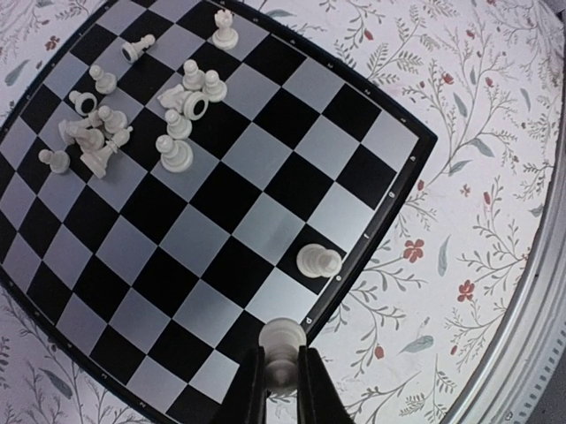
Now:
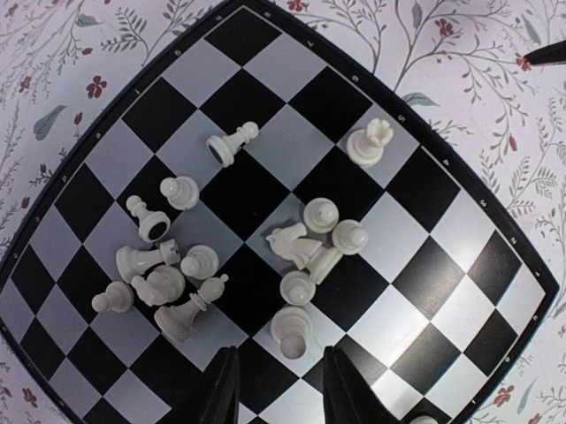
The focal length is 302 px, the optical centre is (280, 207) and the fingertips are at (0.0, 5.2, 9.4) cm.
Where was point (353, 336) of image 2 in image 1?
[226, 163]
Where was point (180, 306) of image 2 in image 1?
[100, 150]
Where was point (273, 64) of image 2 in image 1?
[168, 3]
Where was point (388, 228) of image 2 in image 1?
[247, 85]
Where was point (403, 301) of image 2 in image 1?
[265, 134]
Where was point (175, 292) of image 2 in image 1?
[97, 145]
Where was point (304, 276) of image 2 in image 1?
[182, 116]
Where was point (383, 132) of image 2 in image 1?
[225, 16]
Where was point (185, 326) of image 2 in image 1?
[100, 160]
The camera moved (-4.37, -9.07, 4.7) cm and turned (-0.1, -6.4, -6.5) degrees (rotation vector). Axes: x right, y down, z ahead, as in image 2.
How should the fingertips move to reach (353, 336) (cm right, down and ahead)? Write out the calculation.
Same point in image 1: (226, 163)
Lens distortion: significant, but it mostly cancels in the depth
Without the rotation = (226, 163) rotated by (0.1, 6.4, 6.5) degrees = (265, 159)
Disparity in y = 159 - 336 = -177 px
Pixels from centre = 159 - 207 = -48 px
Depth = (focal length * move down - pixels from centre * move ahead) / disparity = (302 * (-9.07) - (-48) * 4.7) / (-177) = (-2739.14 - (-225.6)) / (-177) = -2513.54 / (-177) = 14.2 cm
Right of the camera ≈ 3.7 cm
Down from the camera ≈ 6.6 cm
Offset = (right, down, depth) - fingertips = (3.7, 6.6, 14.2) - (0.0, 5.2, 9.4) = (3.7, 1.4, 4.8) cm
If I closed now, would that point be between the fingertips? no
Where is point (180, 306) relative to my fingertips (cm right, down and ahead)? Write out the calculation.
Same point in image 1: (100, 150)
Lens distortion: too large to triangulate
Depth ≈ 12.5 cm
Right of the camera ≈ -4.4 cm
Down from the camera ≈ 4.4 cm
Offset = (right, down, depth) - fingertips = (-4.4, 4.4, 12.5) - (0.0, 5.2, 9.4) = (-4.4, -0.8, 3.1) cm
If I closed now, would that point be between the fingertips? no
